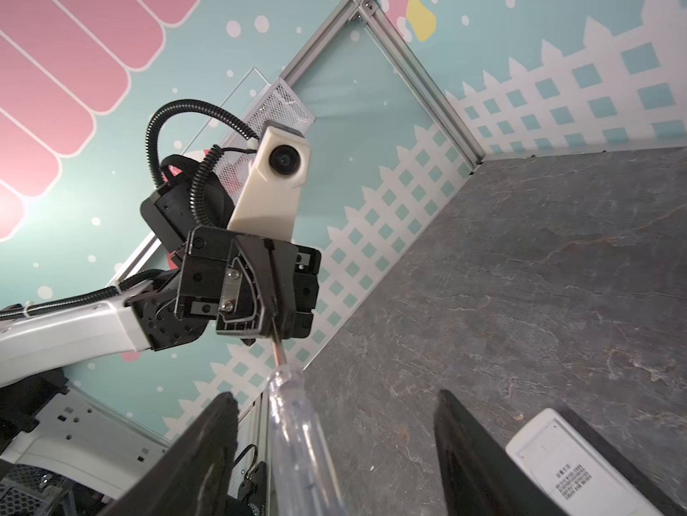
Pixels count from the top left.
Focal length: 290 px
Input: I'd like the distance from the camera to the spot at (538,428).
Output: about 260 millimetres
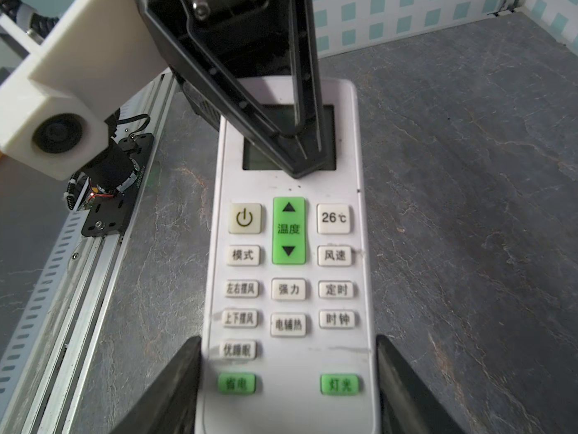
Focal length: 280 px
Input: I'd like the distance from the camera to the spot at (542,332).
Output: about 258 millimetres
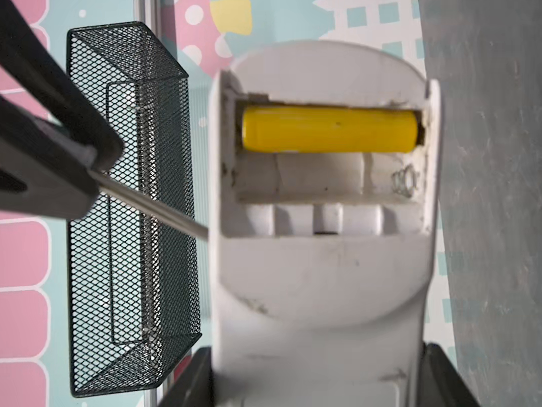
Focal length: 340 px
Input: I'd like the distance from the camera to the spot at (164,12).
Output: about 577 millimetres
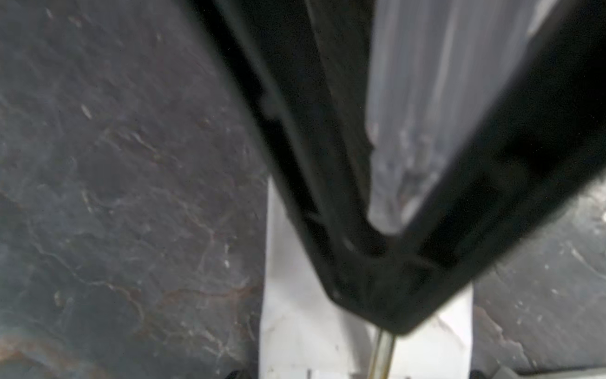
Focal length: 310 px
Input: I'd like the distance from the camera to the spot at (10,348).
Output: about 116 millimetres
